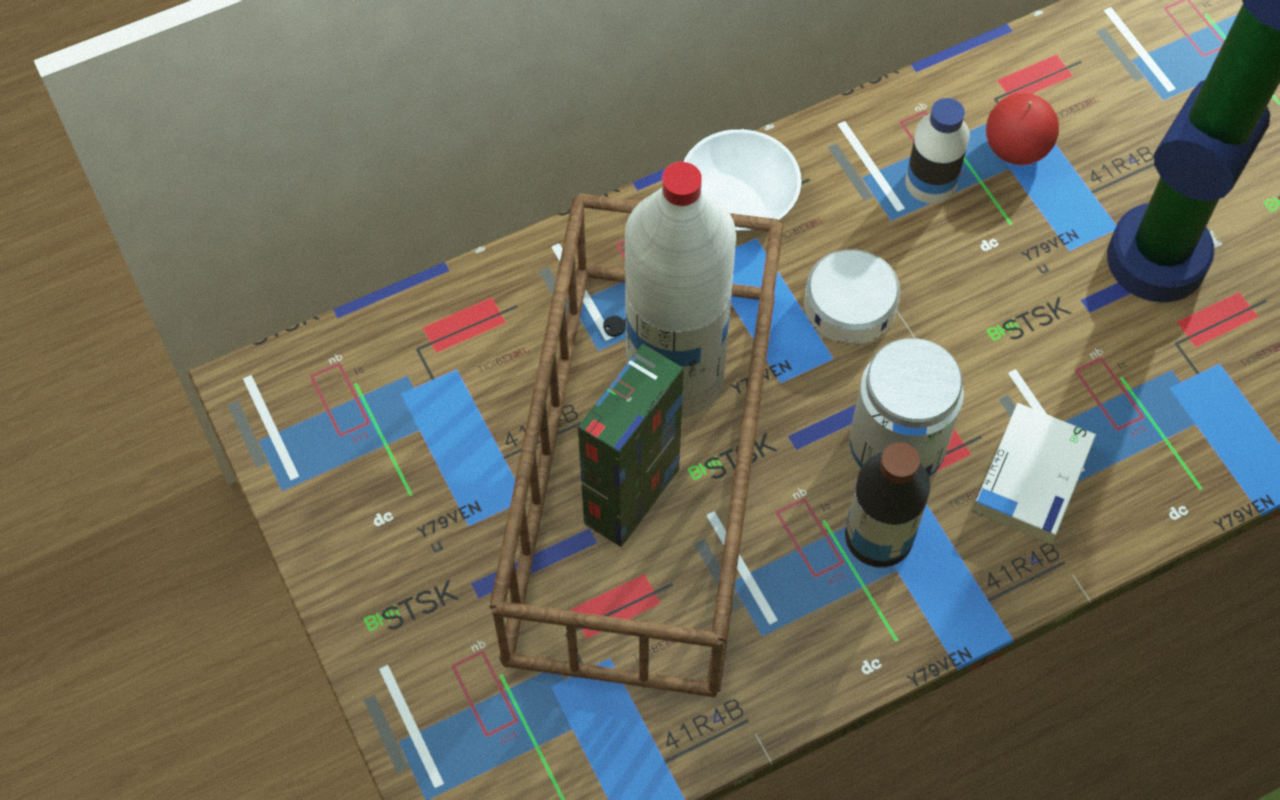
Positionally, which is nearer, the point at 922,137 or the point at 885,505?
the point at 885,505

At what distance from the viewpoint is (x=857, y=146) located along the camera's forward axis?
1.804 metres

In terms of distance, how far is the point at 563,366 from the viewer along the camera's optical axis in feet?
5.499

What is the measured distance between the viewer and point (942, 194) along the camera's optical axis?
1763 millimetres

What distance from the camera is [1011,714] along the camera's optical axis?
225.1 centimetres

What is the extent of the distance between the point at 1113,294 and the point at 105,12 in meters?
1.659

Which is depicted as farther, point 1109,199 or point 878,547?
point 1109,199

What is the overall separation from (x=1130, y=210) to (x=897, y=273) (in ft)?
0.728

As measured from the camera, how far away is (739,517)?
4.862 feet

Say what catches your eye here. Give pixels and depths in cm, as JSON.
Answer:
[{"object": "bottle", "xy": [681, 282], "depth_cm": 146.2}]

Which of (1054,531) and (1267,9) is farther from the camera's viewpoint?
(1054,531)

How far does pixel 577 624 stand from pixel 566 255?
1.092 feet

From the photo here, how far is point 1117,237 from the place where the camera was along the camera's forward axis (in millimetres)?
1716

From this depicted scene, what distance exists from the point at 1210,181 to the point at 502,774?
0.760m

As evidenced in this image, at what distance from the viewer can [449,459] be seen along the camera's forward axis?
1.648m

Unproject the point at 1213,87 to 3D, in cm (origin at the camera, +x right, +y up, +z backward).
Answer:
(45.7, 24.9, -149.3)

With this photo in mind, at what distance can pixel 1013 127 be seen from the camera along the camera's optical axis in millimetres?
1745

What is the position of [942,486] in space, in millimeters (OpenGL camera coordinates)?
(264, -75, -1636)
